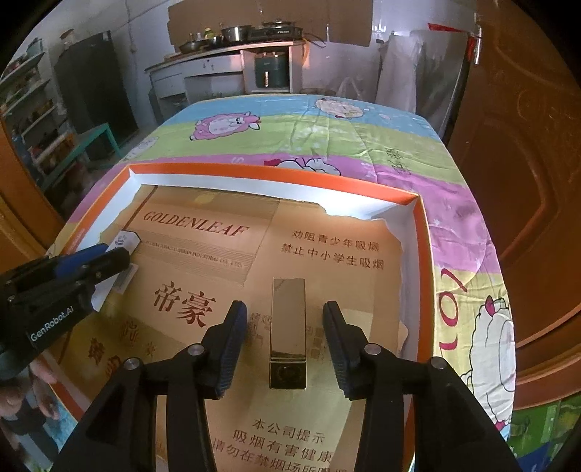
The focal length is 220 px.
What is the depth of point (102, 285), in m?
0.13
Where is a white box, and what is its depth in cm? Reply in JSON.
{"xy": [127, 239], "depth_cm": 15.6}
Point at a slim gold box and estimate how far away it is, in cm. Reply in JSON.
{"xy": [288, 326], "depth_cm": 10.8}
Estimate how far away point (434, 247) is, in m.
0.16
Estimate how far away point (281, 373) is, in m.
0.10
